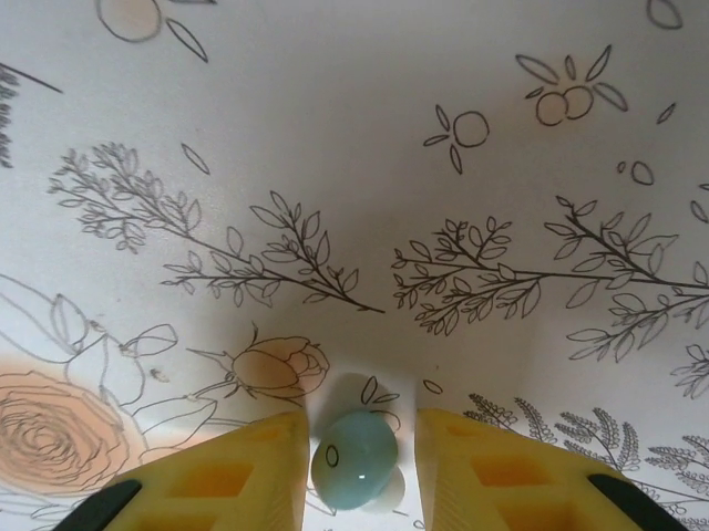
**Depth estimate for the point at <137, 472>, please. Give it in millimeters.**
~66 millimeters.

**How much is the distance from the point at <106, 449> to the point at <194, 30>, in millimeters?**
~90 millimeters.

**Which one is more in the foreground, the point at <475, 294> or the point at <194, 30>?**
The point at <194, 30>.

